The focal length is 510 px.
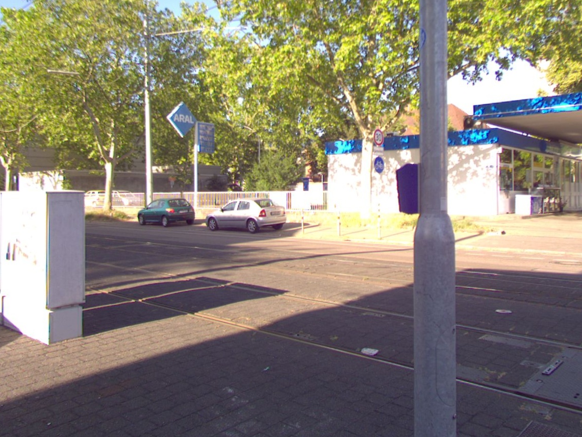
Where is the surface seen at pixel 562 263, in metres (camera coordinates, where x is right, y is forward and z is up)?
(5.76, 10.77, -0.91)

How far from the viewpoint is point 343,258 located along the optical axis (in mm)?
10980

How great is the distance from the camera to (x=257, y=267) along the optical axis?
9730 millimetres

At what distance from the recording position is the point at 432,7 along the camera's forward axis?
180 centimetres

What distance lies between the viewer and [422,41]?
1.82 m

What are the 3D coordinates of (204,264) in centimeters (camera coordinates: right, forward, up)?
(-171, 1018, -88)

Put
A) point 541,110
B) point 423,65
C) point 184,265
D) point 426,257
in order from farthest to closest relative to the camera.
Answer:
point 541,110 > point 426,257 > point 184,265 > point 423,65

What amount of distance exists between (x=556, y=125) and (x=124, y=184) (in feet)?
126

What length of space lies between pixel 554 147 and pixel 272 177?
16637 mm

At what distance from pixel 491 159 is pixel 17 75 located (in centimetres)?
2527

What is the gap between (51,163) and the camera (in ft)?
225

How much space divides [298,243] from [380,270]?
23.3 ft

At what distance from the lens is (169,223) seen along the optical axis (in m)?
25.7

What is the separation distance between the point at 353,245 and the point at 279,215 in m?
6.44

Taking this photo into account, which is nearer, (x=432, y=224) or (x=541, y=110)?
(x=432, y=224)

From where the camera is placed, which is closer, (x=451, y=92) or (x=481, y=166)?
(x=451, y=92)

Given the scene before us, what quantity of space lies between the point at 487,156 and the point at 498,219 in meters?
2.91

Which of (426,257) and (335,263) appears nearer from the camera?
(335,263)

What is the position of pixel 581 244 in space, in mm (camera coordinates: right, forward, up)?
(8393, 14630, -710)

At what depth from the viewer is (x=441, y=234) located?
18084 mm

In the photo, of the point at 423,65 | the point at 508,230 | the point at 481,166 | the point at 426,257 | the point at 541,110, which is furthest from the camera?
the point at 481,166

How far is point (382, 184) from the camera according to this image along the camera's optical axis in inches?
1047

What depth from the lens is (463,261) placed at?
10781mm
